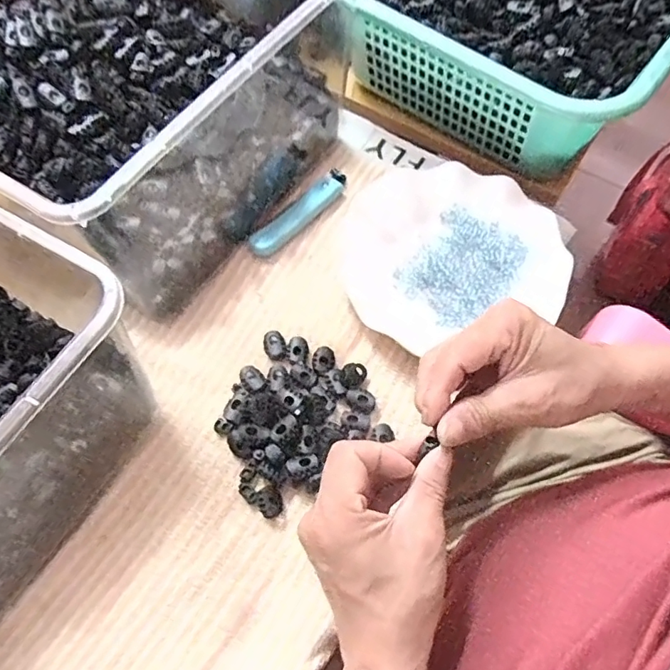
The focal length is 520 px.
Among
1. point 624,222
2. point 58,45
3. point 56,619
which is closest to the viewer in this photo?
point 56,619

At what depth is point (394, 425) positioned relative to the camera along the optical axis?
37.5 cm

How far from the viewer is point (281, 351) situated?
0.403 meters

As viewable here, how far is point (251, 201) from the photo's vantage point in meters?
0.441

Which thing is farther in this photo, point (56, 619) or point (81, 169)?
point (81, 169)

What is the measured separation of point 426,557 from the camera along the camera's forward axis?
0.249 meters

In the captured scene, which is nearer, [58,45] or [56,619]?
[56,619]

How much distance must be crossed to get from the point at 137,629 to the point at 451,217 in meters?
0.395

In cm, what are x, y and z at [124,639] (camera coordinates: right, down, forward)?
(-13.5, 19.6, 31.0)

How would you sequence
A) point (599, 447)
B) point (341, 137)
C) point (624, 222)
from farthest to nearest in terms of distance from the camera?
point (624, 222) → point (341, 137) → point (599, 447)

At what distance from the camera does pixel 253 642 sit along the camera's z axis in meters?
0.305

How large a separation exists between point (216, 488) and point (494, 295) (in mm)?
261

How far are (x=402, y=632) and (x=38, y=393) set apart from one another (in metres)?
0.207

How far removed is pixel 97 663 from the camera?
0.999 ft

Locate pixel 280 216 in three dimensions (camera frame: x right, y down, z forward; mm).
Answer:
(-44, -95, 461)

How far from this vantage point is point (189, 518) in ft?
1.142

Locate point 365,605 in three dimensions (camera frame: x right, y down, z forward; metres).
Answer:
(0.016, 0.138, 0.243)

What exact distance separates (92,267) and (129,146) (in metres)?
0.187

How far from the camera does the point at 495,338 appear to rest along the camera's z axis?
0.952ft

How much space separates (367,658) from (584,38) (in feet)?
1.689

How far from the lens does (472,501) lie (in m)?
0.410

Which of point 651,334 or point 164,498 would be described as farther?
point 651,334

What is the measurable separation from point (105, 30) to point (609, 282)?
2.940 feet
